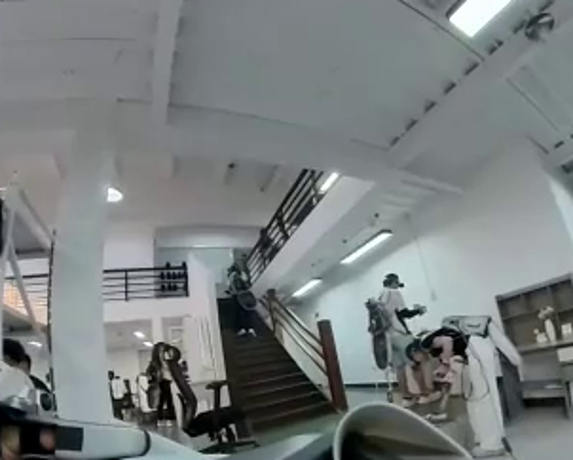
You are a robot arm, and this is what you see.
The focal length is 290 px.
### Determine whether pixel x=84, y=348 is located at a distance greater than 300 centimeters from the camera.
no

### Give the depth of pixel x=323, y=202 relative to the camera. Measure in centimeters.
~398.0 centimeters

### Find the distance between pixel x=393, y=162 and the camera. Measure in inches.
~108.5 inches

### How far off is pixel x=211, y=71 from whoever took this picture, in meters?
~1.920 meters

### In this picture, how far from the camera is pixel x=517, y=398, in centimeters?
~204.6 centimeters

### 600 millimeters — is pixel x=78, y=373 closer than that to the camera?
no

